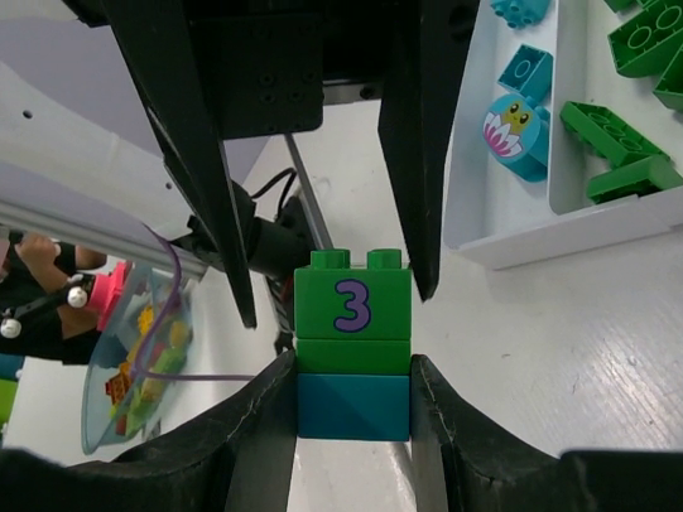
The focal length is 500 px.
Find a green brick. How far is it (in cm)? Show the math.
Location: (345, 303)
Endpoints: (294, 295), (410, 295)
Size in pixels = 410 - 294 = 116 px
Physical size: about 3.1 cm
Depth = focal length * physical size / size in pixels = 500 * 3.1 / 116 = 13.4 cm
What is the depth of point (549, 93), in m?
0.354
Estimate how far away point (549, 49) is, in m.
0.370
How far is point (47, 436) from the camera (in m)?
1.566
